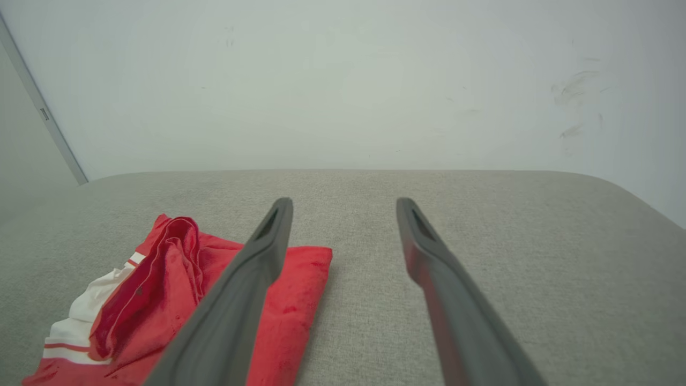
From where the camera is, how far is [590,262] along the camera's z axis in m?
0.253

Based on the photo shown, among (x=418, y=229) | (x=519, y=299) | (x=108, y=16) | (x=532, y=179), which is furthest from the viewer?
(x=108, y=16)

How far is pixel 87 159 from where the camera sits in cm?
89.7

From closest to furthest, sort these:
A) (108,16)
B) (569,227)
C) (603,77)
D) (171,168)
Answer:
(569,227) → (603,77) → (108,16) → (171,168)

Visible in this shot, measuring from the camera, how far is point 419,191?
15.65 inches

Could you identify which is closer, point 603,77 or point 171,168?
point 603,77

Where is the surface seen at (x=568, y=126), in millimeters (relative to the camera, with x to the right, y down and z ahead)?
(494, -135, 549)

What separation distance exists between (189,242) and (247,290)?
8.78 inches

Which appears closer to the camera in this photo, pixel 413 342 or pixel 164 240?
pixel 413 342

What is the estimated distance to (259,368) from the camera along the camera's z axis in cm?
17.2

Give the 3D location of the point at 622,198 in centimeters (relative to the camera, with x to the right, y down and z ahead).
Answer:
(40.8, 1.5, 35.8)

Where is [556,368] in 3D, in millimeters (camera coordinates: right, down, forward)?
(154, 128, 176)

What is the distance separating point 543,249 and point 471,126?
15.27 inches

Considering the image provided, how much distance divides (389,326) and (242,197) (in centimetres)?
30.8

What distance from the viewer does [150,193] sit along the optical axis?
18.85 inches

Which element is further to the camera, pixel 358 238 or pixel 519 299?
pixel 358 238

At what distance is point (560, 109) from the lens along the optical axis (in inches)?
21.19

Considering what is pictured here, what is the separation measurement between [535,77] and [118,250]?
0.775 m

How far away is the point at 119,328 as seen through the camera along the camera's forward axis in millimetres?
185

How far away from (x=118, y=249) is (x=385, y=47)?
1.918 ft

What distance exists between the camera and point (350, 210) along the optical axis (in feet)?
1.180

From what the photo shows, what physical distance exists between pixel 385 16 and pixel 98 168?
1.058m

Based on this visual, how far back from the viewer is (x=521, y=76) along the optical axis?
52.8 centimetres
